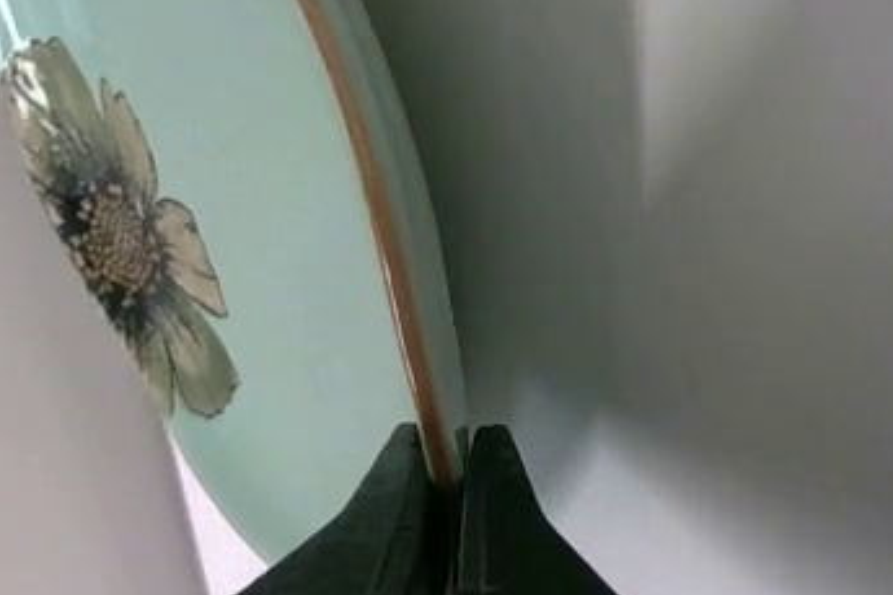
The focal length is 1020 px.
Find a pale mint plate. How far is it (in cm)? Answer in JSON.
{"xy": [200, 143], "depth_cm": 18.2}
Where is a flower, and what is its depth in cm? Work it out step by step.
Position in the image: (130, 236)
Edge pixels: (25, 44), (225, 404)
Span in pixels = √((225 − 25)² + (404 − 44)²) = 412 px
Actual span ≈ 8.6 cm
Distance from the camera = focal length × actual span ÷ span in pixels = 1020 × 8.6 ÷ 412 = 21.3 cm
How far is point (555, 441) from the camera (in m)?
0.155
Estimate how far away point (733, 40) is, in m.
0.103
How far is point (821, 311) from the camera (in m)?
0.107
